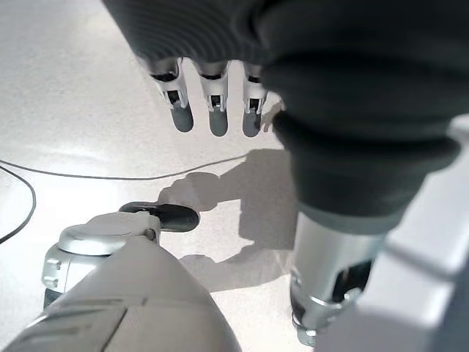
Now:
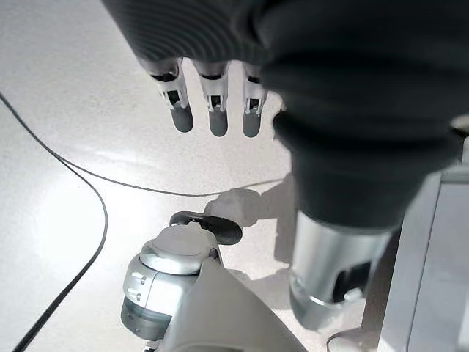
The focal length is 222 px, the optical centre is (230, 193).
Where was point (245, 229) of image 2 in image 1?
[202, 213]
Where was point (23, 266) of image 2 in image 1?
out of view
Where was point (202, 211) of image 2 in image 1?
[155, 200]
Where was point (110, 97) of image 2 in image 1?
[31, 84]
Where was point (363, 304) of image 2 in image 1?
hidden
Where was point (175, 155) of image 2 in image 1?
[116, 143]
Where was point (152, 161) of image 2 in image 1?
[90, 151]
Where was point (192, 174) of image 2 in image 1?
[138, 161]
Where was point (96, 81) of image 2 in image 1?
[13, 67]
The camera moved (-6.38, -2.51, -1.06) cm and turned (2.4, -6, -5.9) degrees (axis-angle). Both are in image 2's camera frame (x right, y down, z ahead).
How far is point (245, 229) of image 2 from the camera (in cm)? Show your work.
Same point in image 1: (202, 213)
Lens distortion: small
Corrected for the turn = (202, 213) rotated by (-2.4, 6, 5.9) degrees = (223, 220)
Shift in x = 223 - 245 = -22 px
Pixels from centre = 223 - 230 = -7 px
Depth = (focal length * move right - pixels from centre * move ahead) / shift = (222 * (-6.38) - (-7) * (-1.06)) / (-22) = (-1416.36 - 7.42) / (-22) = -1423.78 / (-22) = 64.7 cm
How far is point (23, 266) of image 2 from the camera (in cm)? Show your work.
Same point in image 1: out of view, so can't triangulate
Depth ~ 53.3 cm
